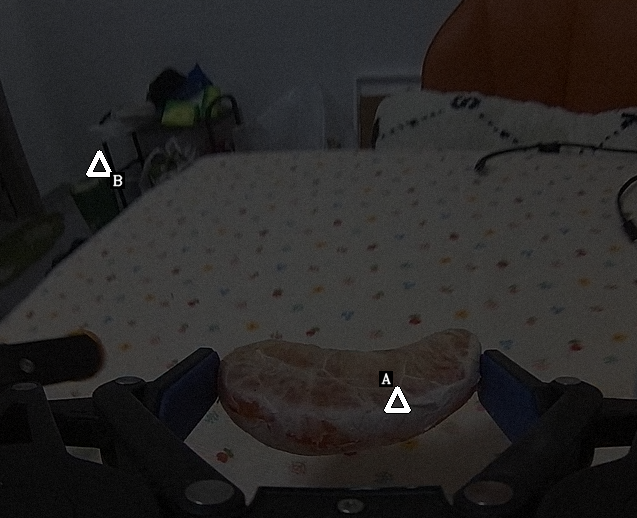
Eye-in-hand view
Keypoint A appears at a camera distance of 10.9cm.
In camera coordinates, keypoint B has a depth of 198.7cm.
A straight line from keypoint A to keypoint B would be 218.8cm long.
